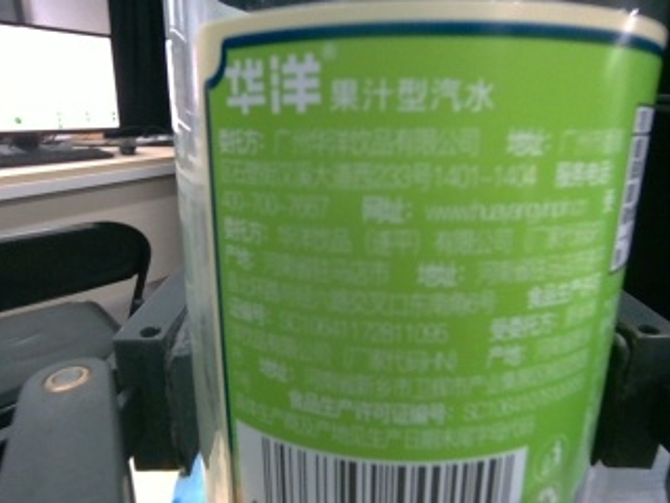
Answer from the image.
Query: What's the camera's distance to the point at x=631, y=422? Round it. Reply in plain English.
Result: 8 centimetres, roughly.
Query: Which of these is closer to the viewer: the point at x=662, y=179 or the point at x=36, y=300? Reply in plain English.
Result: Looks like the point at x=36, y=300.
Query: Tell me how far into the scene the point at x=168, y=256 sits, measured from the camera. Round it. Reply in plain English.
Result: It's about 191 centimetres away.
Query: Is the point at x=9, y=315 more distant from the camera than 47 centimetres? Return a boolean.
Result: True
